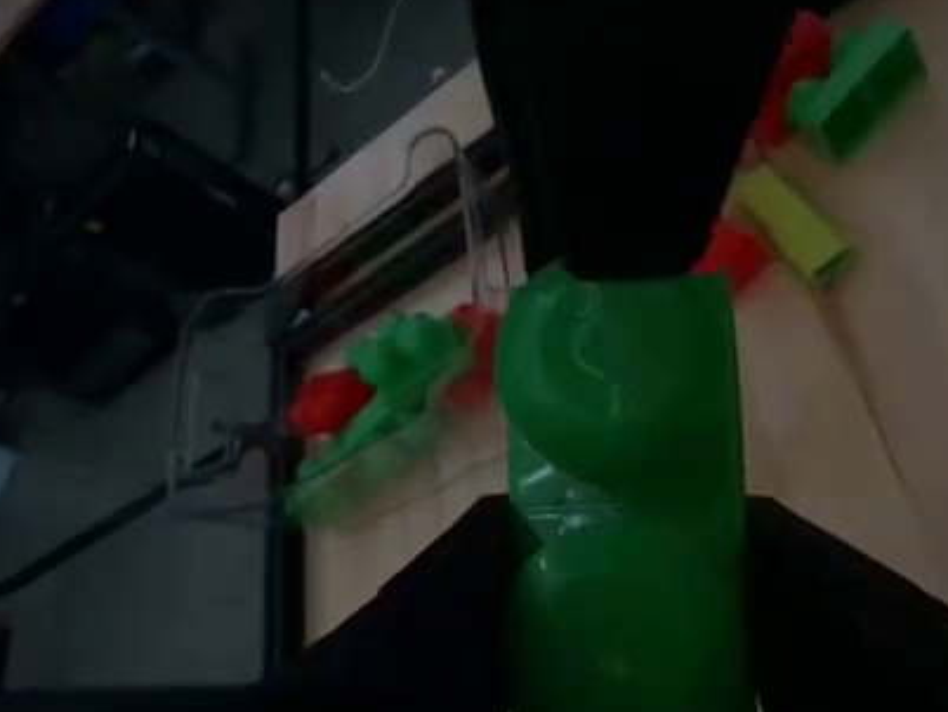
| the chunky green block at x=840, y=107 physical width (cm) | 4.1 |
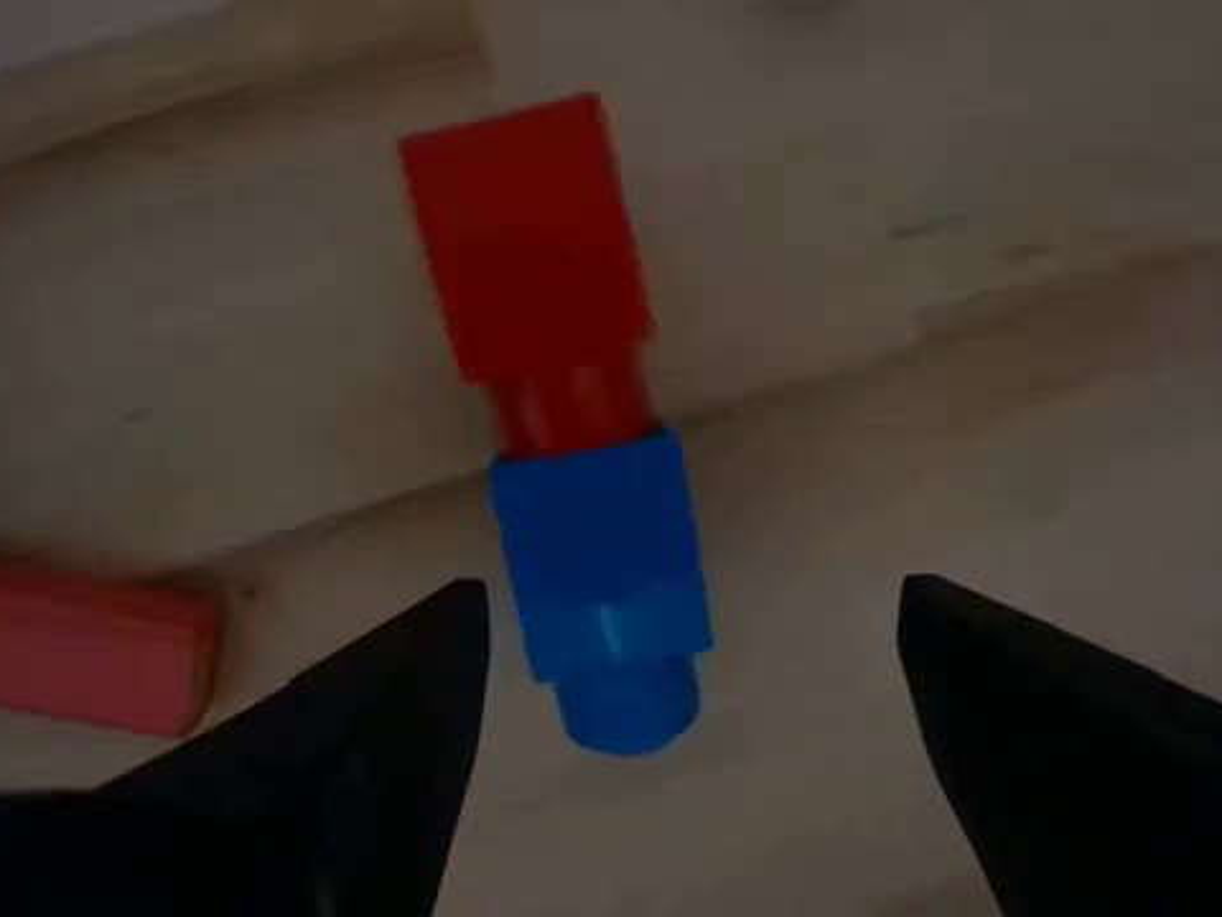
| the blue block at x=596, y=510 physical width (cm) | 3.1 |
